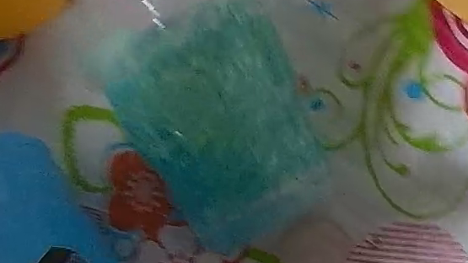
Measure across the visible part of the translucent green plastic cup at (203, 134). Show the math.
Actual size ≈ 5.5 cm
Opposite edges: (146, 160), (299, 91)
Size in the image = sqrt((299 - 146)^2 + (160 - 91)^2) = 168 px
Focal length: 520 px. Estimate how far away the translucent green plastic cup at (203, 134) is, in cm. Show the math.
Distance from the camera = focal length * actual size / size in the image = 520 * 5.5 / 168 = 17.0 cm
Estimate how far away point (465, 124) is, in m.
0.21
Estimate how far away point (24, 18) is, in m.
0.21
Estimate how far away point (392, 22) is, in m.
0.23
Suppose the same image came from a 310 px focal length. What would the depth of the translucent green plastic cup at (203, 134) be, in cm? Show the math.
Distance from the camera = focal length * actual size / size in the image = 310 * 5.5 / 168 = 10.1 cm
